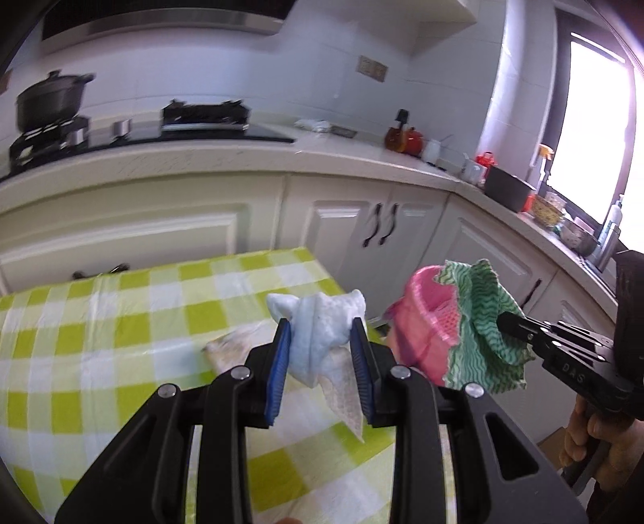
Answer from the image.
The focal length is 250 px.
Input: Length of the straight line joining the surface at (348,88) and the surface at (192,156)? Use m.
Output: roughly 0.940 m
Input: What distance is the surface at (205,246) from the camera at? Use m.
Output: roughly 0.430 m
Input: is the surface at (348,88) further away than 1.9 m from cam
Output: no
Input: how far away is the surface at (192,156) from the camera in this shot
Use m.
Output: roughly 0.300 m
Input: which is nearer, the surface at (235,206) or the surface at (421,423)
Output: the surface at (421,423)
